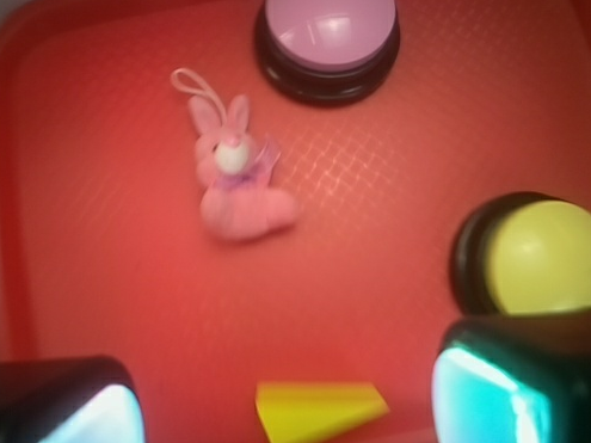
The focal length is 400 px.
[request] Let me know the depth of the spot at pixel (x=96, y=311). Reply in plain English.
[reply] Measured from the camera, the spot at pixel (x=96, y=311) is 22.7 cm away.
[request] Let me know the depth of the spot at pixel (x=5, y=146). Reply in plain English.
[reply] Measured from the camera, the spot at pixel (x=5, y=146) is 23.3 cm away.
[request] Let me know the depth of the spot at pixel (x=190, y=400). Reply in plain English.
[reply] Measured from the camera, the spot at pixel (x=190, y=400) is 22.0 cm away.
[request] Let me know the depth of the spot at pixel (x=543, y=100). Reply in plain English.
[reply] Measured from the camera, the spot at pixel (x=543, y=100) is 25.1 cm away.
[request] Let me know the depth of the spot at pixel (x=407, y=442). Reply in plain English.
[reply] Measured from the camera, the spot at pixel (x=407, y=442) is 21.1 cm away.
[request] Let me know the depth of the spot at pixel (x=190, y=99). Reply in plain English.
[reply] Measured from the camera, the spot at pixel (x=190, y=99) is 23.9 cm away.
